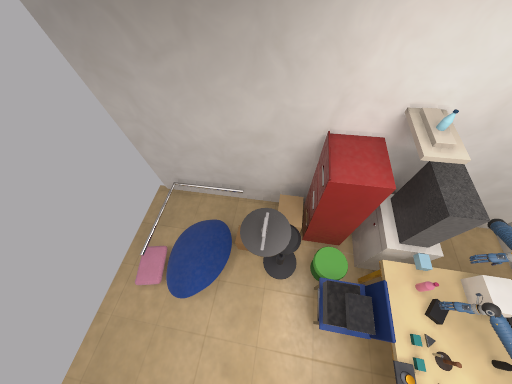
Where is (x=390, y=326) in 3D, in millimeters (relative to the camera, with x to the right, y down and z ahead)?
(1029, 1029, 1542)

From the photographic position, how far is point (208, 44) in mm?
1416

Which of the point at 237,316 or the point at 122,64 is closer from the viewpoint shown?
the point at 122,64

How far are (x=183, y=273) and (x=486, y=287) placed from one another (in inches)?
113.61

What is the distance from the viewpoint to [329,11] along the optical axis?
1.161 m

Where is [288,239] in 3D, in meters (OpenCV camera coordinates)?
(0.281, 0.410, 1.739)

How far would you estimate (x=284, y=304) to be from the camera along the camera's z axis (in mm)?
2431

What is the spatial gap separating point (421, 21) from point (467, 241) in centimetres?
297.0

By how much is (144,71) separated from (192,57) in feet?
1.566

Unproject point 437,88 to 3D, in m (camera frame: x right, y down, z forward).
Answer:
(1.266, -0.722, 1.406)

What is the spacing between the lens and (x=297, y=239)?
182.5 cm

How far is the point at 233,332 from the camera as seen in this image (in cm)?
231.0

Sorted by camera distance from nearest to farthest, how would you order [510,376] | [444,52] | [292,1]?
[292,1] < [444,52] < [510,376]

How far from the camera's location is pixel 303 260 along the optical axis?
2.688 meters

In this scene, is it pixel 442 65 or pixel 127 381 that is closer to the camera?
pixel 442 65

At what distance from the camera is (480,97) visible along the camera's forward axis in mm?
1408

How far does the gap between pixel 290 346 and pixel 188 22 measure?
10.054 feet

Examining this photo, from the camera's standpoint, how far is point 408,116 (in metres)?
1.526

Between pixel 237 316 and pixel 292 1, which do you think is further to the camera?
pixel 237 316

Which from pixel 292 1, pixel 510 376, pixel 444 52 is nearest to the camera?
pixel 292 1

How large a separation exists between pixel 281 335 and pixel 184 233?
1.786m

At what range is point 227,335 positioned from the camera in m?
2.298

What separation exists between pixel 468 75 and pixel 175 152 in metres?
2.698
